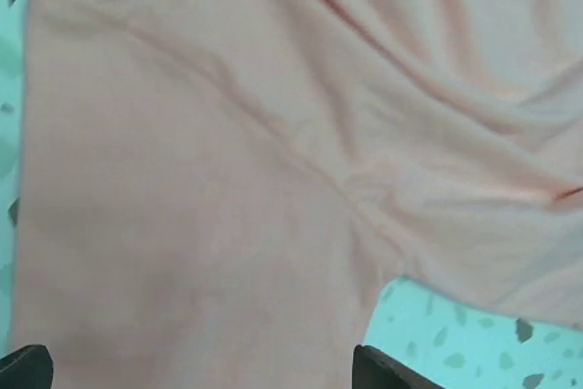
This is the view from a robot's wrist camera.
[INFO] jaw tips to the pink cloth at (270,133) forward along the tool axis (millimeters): 144
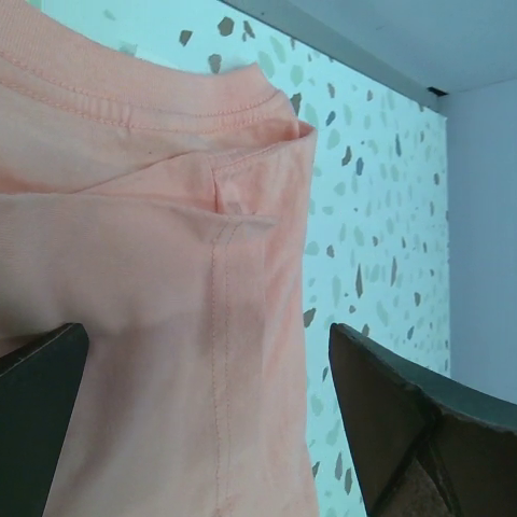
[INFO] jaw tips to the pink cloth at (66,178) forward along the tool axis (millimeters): 33
